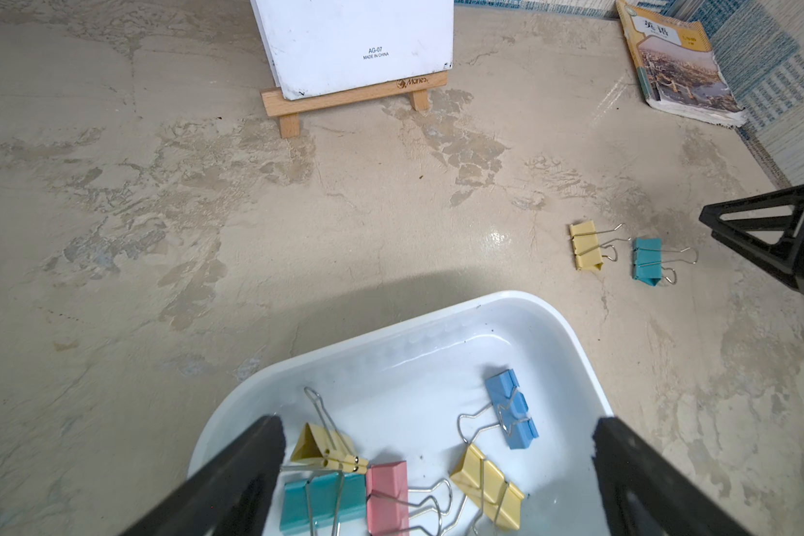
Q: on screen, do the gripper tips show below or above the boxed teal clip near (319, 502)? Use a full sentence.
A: In the picture, the gripper tips are above the boxed teal clip near (319, 502).
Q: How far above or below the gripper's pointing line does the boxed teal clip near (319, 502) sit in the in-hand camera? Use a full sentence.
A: From the hand camera's perspective, the boxed teal clip near (319, 502) is offset from the gripper centerline by 13.7 cm down.
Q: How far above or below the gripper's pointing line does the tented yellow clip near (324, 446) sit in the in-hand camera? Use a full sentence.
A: From the hand camera's perspective, the tented yellow clip near (324, 446) is offset from the gripper centerline by 9.6 cm down.
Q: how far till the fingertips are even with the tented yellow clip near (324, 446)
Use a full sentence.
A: The fingertips would come level with the tented yellow clip near (324, 446) after a forward move of 5.9 cm.
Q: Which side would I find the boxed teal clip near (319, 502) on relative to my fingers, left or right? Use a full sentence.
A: For alignment with the boxed teal clip near (319, 502), the direction of travel is left.
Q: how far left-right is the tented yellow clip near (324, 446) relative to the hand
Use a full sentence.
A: For the fingers to line up with the tented yellow clip near (324, 446), the hand should shift 6.8 cm left.
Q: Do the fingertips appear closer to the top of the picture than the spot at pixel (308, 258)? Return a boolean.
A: False.
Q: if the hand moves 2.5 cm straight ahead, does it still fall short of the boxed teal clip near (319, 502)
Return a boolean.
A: true
